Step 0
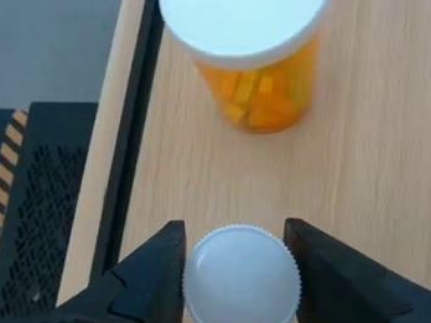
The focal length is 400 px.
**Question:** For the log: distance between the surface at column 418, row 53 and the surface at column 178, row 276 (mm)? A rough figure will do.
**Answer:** 128 mm

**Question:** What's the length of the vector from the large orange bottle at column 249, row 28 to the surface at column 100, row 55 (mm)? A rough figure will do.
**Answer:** 1246 mm

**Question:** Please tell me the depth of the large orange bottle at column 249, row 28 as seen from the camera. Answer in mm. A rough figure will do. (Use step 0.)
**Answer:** 97 mm

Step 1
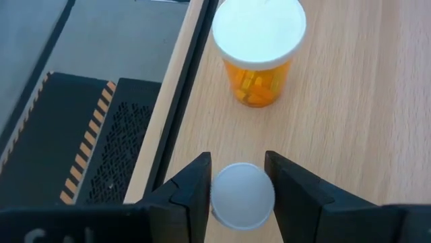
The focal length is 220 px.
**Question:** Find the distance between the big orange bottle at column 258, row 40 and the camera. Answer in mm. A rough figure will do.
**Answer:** 98 mm

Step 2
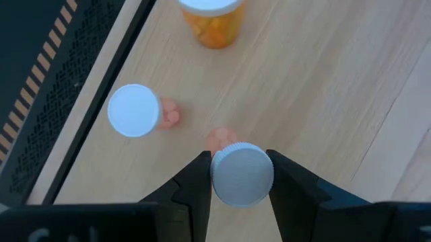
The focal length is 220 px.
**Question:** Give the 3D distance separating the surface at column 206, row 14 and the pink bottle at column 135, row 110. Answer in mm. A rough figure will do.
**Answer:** 57 mm

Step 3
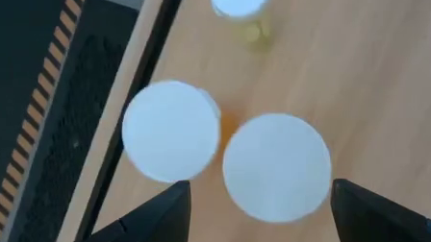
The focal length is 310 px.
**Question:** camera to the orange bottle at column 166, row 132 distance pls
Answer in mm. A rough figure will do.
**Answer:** 136 mm

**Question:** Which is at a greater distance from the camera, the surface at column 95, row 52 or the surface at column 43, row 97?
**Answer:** The surface at column 43, row 97

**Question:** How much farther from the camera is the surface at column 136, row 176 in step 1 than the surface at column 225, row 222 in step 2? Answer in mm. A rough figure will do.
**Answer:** 30 mm

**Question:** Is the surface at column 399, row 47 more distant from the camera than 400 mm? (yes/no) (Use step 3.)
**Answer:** No

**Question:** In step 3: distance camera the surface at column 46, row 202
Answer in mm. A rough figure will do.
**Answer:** 592 mm

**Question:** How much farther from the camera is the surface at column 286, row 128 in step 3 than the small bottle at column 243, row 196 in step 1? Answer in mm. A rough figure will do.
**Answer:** 41 mm

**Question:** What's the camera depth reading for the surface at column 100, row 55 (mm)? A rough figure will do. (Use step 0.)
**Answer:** 1249 mm

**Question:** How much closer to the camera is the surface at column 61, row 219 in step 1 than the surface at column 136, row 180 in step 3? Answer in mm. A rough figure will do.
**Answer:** 174 mm

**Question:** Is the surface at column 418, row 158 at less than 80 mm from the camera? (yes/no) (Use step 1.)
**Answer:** No

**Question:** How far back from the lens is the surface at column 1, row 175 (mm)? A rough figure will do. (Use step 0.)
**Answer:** 1194 mm

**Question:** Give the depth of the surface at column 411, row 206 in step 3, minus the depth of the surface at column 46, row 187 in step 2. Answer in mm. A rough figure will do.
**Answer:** -30 mm

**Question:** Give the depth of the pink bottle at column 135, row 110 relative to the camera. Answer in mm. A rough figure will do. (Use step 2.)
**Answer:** 104 mm

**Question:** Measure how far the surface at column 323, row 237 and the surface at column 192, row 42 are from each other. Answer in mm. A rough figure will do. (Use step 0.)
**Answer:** 57 mm

